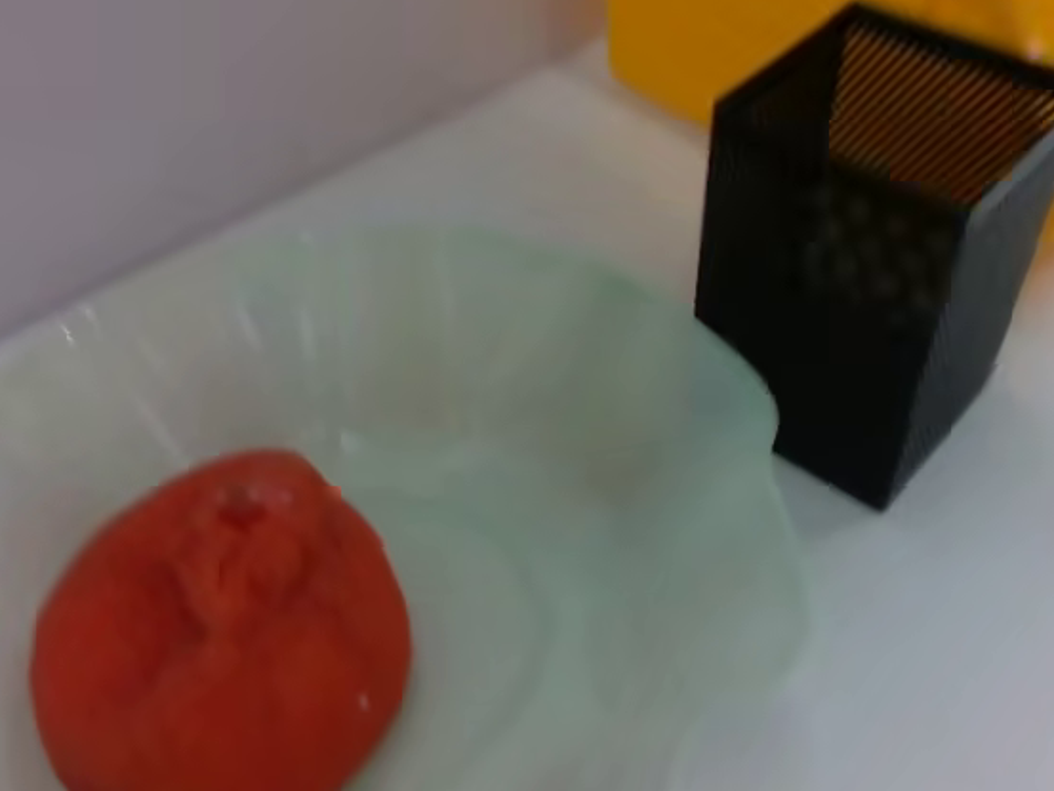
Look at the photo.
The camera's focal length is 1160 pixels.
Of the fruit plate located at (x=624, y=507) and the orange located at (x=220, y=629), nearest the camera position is the orange.
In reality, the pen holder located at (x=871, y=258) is 3.7 inches wide.
